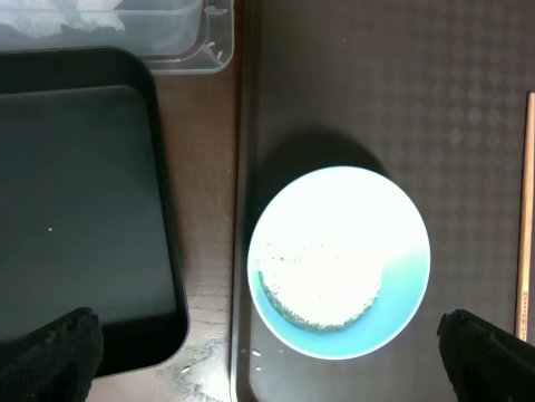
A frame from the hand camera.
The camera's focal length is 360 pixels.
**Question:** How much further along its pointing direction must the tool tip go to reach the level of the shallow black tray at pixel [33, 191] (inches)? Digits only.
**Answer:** 5.5

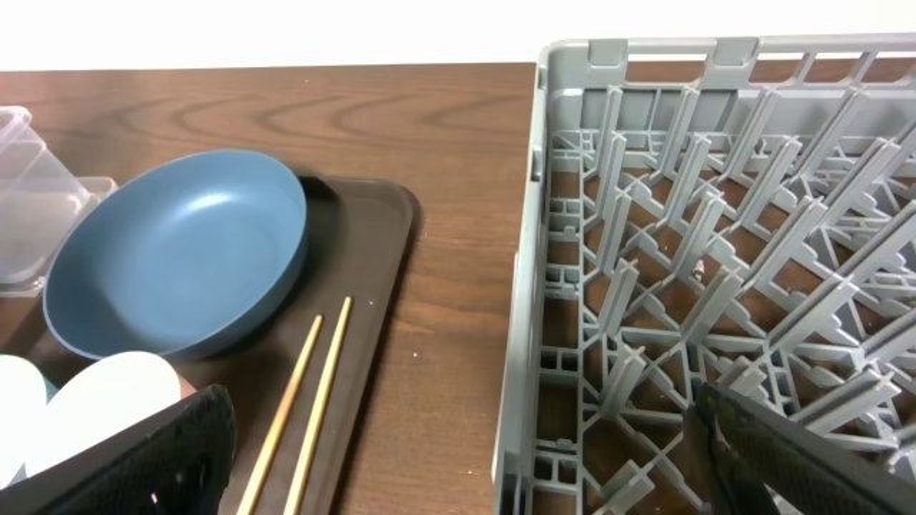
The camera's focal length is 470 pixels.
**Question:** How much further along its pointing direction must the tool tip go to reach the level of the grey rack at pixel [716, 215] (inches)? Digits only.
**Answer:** 7.6

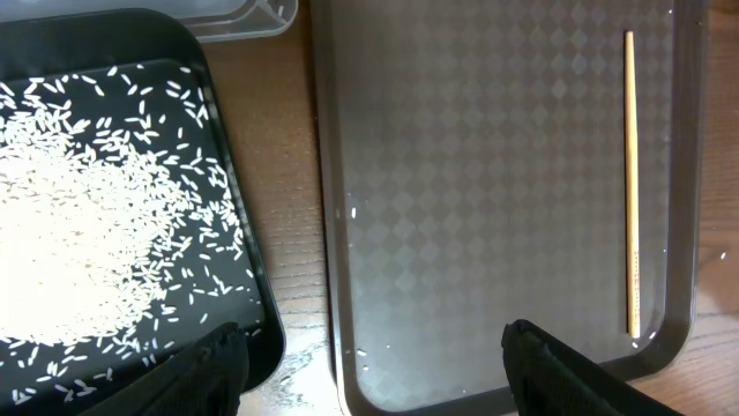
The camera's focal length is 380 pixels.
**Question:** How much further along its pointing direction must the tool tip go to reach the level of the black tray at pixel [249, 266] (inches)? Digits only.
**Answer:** 4.5

